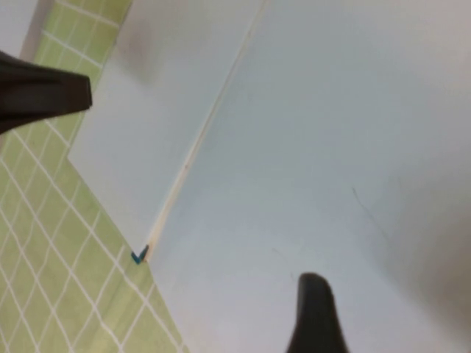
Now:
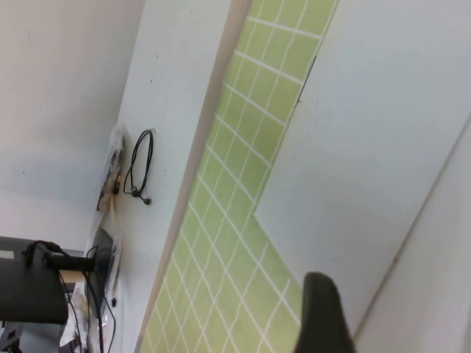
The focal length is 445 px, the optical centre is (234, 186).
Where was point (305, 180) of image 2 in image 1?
[117, 115]
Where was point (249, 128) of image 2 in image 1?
hidden
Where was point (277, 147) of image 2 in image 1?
[92, 88]
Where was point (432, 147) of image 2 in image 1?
[218, 70]
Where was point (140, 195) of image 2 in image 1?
out of view
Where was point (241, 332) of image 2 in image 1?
[49, 274]
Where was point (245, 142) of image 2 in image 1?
hidden
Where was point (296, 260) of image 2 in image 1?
[106, 191]
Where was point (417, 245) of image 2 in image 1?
[203, 153]
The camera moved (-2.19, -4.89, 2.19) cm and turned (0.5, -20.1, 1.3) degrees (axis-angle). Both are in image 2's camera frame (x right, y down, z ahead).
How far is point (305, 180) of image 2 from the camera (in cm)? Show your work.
Same point in image 1: (117, 115)
Lens distortion: small
Corrected for the turn = (117, 115) rotated by (-0.5, 20.1, -1.3) degrees = (274, 122)
Disparity in y = 122 - 180 = -58 px
Pixels from centre = 122 - 186 = -64 px
Depth = (focal length * move down - pixels from centre * move ahead) / disparity = (445 * (-4.89) - (-64) * 2.19) / (-58) = (-2176.05 - (-140.16)) / (-58) = -2035.89 / (-58) = 35.1 cm
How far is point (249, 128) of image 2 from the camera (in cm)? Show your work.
Same point in image 1: hidden, so can't triangulate
Estimated depth ~ 47.2 cm
